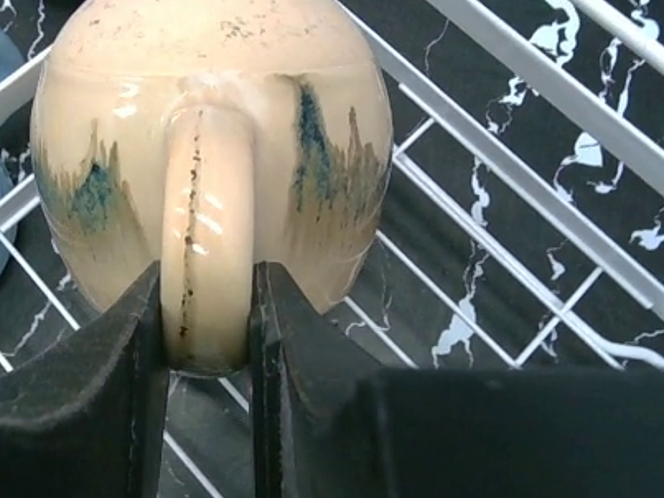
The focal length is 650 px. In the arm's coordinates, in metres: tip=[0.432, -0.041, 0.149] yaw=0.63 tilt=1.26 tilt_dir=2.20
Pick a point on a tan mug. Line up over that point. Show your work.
Tan mug: at (213, 112)
Spot straight below the gripper: (214, 273)
Offset right in the image ≈ 0.001 m
Offset up in the image ≈ 0.027 m
Image right, in the arm's axes = (cos(yaw), sin(yaw)) = (cos(0.63), sin(0.63)) = (0.808, 0.589)
Image up, in the arm's axes = (-sin(yaw), cos(yaw)) = (-0.589, 0.808)
Move = offset right × image right + offset up × image up = 0.001 × (0.808, 0.589) + 0.027 × (-0.589, 0.808) = (-0.015, 0.022) m
New position = tip + move = (0.432, -0.041) + (-0.015, 0.022) = (0.417, -0.019) m
Distance to move = √((-0.015)² + 0.022²) = 0.027 m
Already lined up (within 0.02 m)? 0.027 ≥ 0.02, so no
